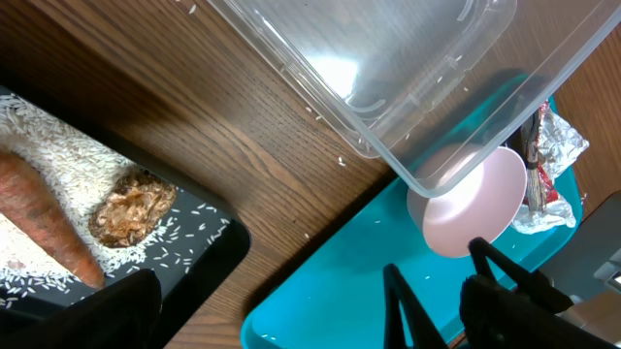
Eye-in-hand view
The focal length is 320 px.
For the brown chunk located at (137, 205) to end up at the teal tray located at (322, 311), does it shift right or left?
right
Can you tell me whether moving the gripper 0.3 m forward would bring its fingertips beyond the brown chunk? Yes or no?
yes
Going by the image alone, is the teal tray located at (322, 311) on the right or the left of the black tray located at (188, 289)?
right
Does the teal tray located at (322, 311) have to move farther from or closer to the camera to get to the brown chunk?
closer
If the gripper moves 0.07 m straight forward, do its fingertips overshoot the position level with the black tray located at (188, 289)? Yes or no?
no
